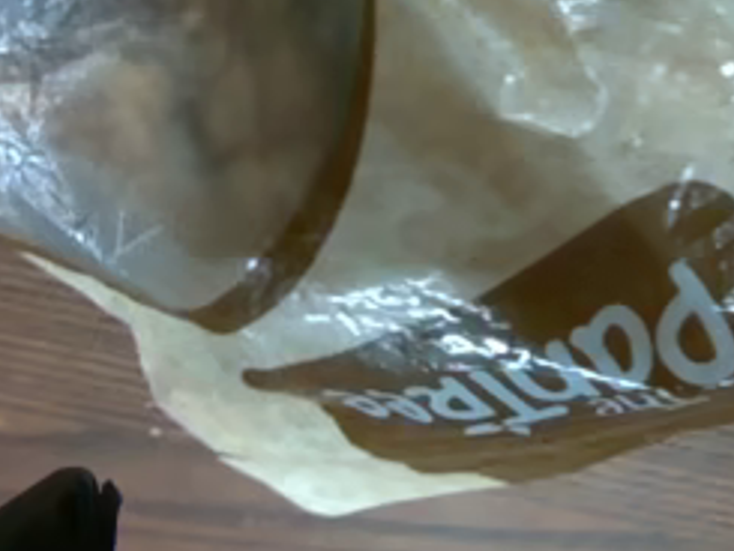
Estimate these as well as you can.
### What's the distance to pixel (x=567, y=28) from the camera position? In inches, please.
3.6 inches.

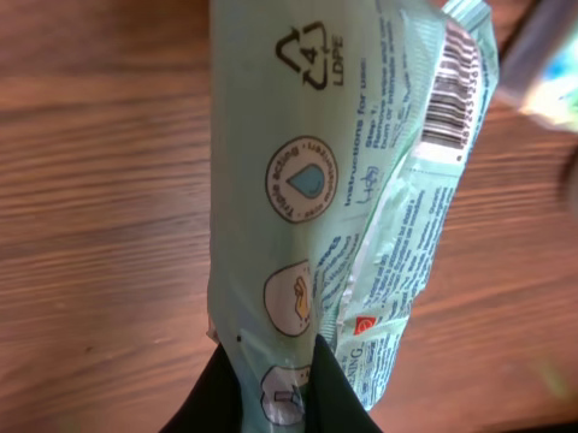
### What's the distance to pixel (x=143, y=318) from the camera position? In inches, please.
8.7 inches.

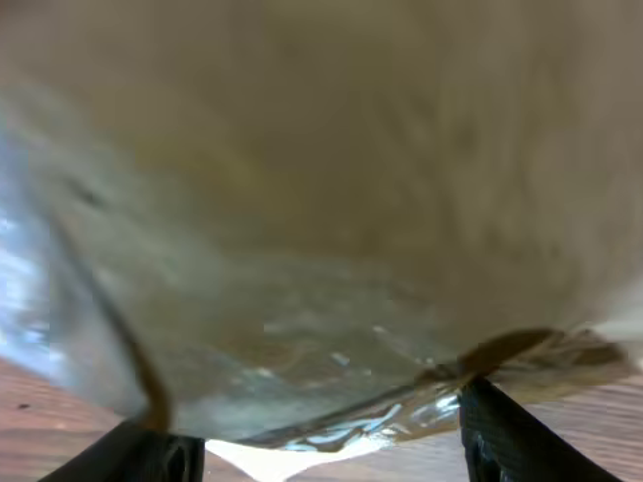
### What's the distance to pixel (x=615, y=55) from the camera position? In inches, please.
2.1 inches.

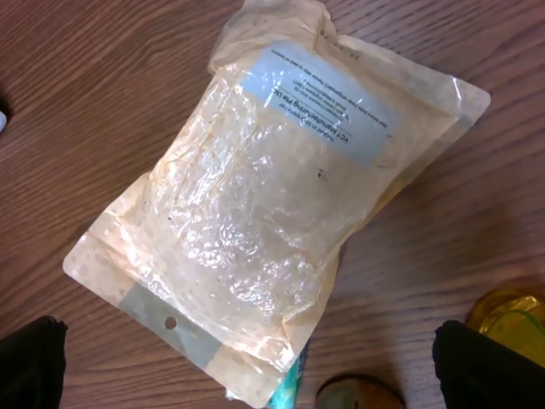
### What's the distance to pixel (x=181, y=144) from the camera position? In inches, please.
7.5 inches.

